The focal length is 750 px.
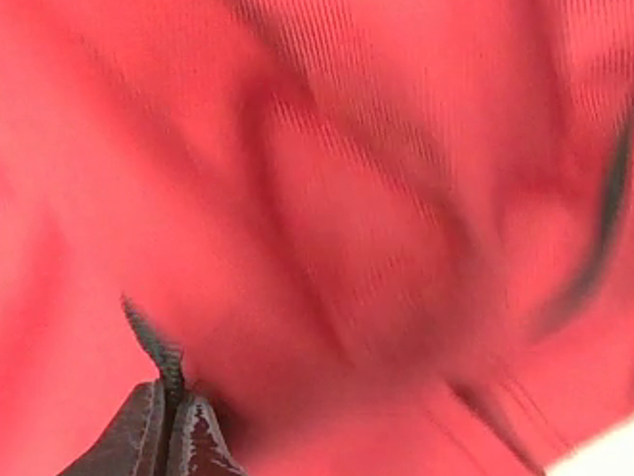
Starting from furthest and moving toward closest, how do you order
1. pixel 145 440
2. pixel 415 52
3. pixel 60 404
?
1. pixel 60 404
2. pixel 415 52
3. pixel 145 440

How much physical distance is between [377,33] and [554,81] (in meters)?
0.036

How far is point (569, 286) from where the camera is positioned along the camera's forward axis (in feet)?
0.544

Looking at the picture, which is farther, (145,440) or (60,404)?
(60,404)

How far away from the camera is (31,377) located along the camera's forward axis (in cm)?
18.7

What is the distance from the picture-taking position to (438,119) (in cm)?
15.6

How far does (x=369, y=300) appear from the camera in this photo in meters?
0.161

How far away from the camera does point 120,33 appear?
14.6 centimetres

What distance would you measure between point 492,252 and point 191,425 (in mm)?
77

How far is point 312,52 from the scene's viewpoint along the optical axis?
0.154m

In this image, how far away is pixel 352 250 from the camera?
159 mm

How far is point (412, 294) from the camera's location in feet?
0.529

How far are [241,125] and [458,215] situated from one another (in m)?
0.049

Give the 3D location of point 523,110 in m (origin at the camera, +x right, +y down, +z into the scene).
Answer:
(0.040, -0.025, 0.156)

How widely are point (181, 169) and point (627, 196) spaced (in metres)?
0.091

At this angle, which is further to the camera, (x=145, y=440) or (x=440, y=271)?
(x=440, y=271)

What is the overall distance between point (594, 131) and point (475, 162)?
0.078 feet

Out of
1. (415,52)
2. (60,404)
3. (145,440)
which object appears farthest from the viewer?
(60,404)

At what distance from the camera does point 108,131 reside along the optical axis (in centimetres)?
14.6

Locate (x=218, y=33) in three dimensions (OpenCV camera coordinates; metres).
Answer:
(-0.020, -0.041, 0.150)

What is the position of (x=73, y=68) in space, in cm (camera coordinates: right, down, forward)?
(-4.8, -3.4, 14.5)

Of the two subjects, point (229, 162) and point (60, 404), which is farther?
point (60, 404)

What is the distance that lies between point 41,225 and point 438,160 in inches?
3.55
